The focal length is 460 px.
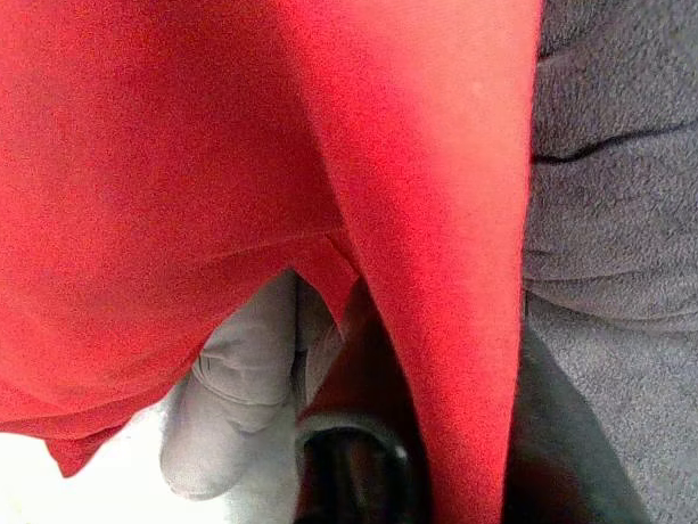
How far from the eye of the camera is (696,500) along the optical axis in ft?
0.381

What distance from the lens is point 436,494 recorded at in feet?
0.186

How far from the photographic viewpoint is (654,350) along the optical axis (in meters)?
0.116

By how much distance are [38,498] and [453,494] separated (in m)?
0.490

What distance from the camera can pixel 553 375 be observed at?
66 mm

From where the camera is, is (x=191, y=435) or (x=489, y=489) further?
(x=191, y=435)

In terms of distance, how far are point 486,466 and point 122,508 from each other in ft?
1.569

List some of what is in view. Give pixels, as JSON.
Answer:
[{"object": "pillow", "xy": [213, 155]}]

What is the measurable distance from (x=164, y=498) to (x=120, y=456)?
0.195ft

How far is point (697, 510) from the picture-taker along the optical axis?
0.381ft

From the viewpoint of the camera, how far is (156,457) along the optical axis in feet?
1.375

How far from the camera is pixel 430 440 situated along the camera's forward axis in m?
0.058

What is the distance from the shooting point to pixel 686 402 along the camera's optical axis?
0.386ft

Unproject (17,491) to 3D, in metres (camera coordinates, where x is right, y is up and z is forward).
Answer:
(-0.290, -0.201, 0.405)

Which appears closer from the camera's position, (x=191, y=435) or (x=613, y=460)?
(x=613, y=460)

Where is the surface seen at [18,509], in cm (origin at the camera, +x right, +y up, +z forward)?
(-28.8, -21.6, 40.4)
